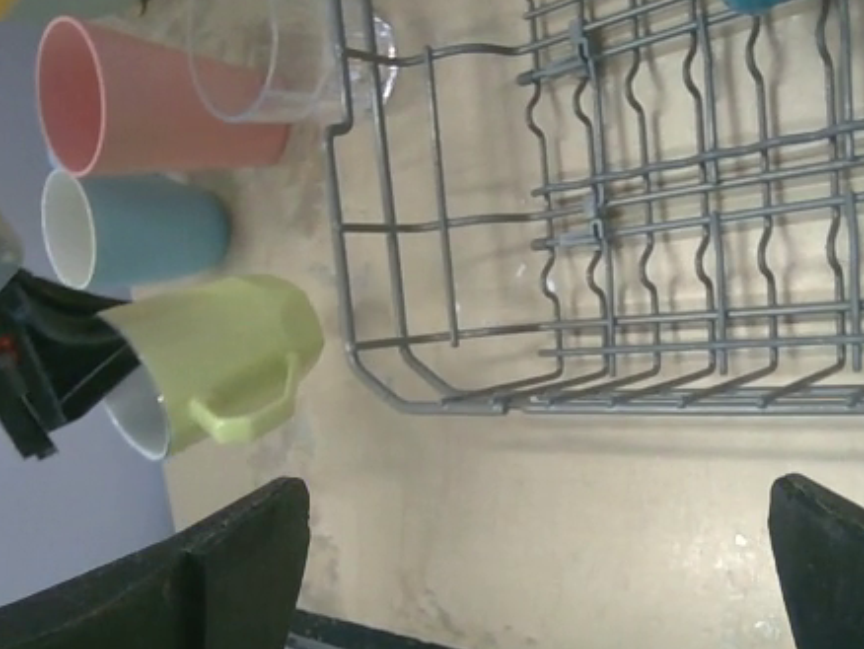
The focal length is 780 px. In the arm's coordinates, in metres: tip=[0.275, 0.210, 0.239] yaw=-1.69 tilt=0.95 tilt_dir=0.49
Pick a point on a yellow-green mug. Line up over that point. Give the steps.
Yellow-green mug: pixel (225, 350)
Spot straight below the gripper: (802, 403)
Gap right in the picture ~ -0.295 m
Gap up in the picture ~ 0.006 m
Picture right, in the arm's axes = (cos(yaw), sin(yaw)) = (cos(-1.69), sin(-1.69)) = (-0.119, -0.993)
Picture up, in the arm's axes = (-sin(yaw), cos(yaw)) = (0.993, -0.119)
Move = gap right * picture right + gap up * picture up = -0.295 * (-0.119, -0.993) + 0.006 * (0.993, -0.119) = (0.041, 0.292) m
Target = tip + move = (0.275, 0.210) + (0.041, 0.292) = (0.316, 0.502) m
Length of the move = sqrt(0.041**2 + 0.292**2) = 0.295 m
Lined up before moving (within 0.02 m)? 0.295 >= 0.02, so no
